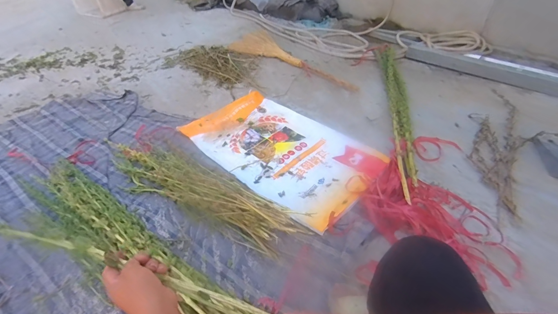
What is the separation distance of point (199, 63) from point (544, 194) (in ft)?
6.728

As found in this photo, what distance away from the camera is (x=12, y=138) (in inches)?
55.72

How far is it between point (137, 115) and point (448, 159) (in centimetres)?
160.3

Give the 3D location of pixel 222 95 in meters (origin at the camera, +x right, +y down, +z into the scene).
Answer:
(-0.354, -0.383, 1.729)

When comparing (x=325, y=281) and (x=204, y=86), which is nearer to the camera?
(x=325, y=281)

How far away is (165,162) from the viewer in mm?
1118

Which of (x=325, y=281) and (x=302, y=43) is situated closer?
(x=325, y=281)

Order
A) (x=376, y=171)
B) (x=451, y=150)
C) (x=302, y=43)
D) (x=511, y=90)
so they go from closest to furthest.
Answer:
(x=376, y=171) → (x=451, y=150) → (x=511, y=90) → (x=302, y=43)

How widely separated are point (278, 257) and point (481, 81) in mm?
1878

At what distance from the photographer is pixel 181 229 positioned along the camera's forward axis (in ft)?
3.248

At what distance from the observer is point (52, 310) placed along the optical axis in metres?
0.795

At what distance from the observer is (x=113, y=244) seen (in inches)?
33.61

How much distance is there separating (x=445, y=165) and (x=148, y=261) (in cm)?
123.2

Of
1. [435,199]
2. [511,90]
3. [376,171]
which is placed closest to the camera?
[435,199]

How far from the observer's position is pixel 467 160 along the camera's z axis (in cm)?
124.1

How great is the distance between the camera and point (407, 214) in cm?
92.2

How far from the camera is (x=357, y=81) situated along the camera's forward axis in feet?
5.953

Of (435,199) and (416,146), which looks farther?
(416,146)

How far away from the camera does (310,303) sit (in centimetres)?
80.9

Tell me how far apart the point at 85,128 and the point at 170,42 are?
1246 mm

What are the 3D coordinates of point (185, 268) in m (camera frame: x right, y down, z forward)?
(-0.267, 0.316, 0.797)

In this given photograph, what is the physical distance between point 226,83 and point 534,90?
199.2cm

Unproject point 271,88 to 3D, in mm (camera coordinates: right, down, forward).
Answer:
(-46, -445, 1798)
